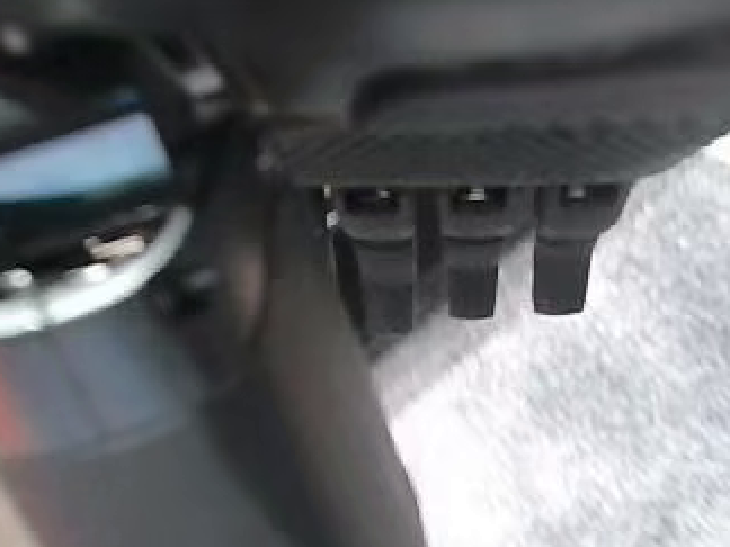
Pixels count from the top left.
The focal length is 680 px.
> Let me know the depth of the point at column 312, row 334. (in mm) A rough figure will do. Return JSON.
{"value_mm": 72}
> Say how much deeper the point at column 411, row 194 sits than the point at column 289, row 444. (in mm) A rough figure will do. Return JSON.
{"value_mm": 34}
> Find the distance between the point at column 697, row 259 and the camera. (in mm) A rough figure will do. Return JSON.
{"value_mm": 638}
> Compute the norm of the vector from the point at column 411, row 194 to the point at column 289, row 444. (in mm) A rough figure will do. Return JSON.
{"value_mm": 47}
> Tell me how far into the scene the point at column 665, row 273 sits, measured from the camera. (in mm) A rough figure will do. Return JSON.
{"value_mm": 645}
